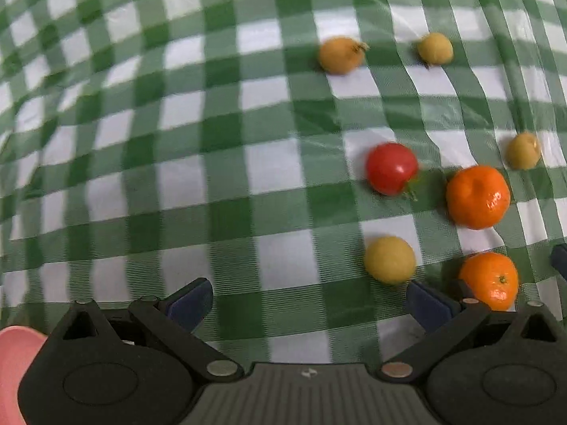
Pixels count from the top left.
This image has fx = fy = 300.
Setting something down next to the small yellow-green fruit at pixel (389, 259) but not between the small yellow-green fruit at pixel (389, 259) and the orange fruit at pixel (478, 193), which side of the small yellow-green fruit at pixel (389, 259) should it go, right or left? Left.
To tow the small yellow-green fruit at pixel (389, 259) farther from the orange fruit at pixel (478, 193), which way should the robot drag it, left or right? Left.
